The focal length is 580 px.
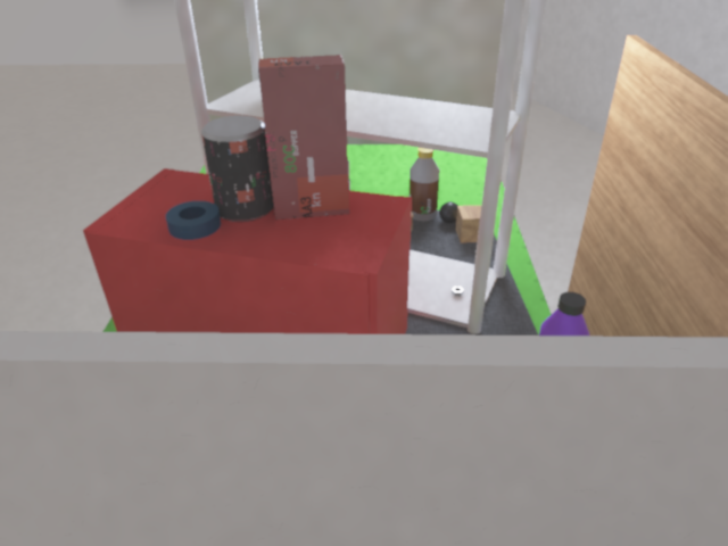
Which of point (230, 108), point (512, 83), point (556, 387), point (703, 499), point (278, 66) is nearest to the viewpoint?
point (556, 387)

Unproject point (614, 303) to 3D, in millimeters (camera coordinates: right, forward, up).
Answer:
(601, 1390, -72)

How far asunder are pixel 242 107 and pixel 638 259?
90.0cm

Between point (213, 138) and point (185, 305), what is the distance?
20.9 cm

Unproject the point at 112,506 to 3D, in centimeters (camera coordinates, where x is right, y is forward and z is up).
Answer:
(-14.1, 32.5, -13.1)

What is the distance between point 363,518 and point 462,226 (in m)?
0.793

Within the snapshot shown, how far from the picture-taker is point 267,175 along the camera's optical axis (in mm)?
697

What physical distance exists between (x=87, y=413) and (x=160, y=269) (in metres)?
0.432

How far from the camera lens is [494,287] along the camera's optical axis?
96.8cm

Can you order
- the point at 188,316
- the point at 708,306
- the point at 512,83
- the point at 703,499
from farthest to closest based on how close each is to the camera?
1. the point at 708,306
2. the point at 188,316
3. the point at 512,83
4. the point at 703,499

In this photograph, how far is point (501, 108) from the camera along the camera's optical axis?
674 mm

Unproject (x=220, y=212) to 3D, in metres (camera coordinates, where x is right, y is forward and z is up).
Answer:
(-0.175, 0.707, 0.074)

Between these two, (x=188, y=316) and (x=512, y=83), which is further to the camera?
(x=188, y=316)

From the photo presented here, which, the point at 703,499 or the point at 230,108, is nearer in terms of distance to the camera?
the point at 703,499

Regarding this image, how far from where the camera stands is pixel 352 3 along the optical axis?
1287mm

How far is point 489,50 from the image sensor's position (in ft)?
4.382

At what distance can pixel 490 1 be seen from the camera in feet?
4.188

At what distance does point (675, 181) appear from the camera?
110.6cm

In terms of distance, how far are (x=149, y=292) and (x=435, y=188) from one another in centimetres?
59.7

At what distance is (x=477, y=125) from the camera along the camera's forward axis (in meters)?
0.794

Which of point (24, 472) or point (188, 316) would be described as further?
point (188, 316)

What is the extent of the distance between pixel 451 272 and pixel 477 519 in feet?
2.256

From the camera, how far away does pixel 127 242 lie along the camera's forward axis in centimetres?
68.3
